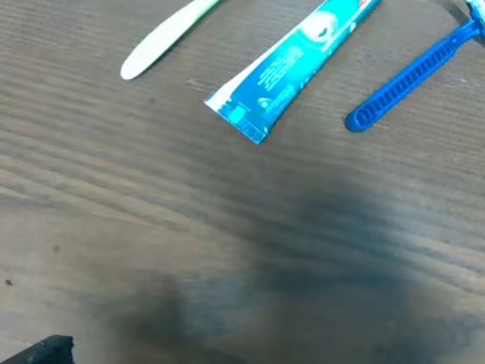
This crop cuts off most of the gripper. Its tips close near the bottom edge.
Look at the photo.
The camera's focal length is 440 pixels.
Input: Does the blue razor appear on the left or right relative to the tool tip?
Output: Right
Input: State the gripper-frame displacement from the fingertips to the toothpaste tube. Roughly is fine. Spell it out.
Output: Left by one centimetre / up by two centimetres / forward by fourteen centimetres
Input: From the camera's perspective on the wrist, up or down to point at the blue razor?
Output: Up
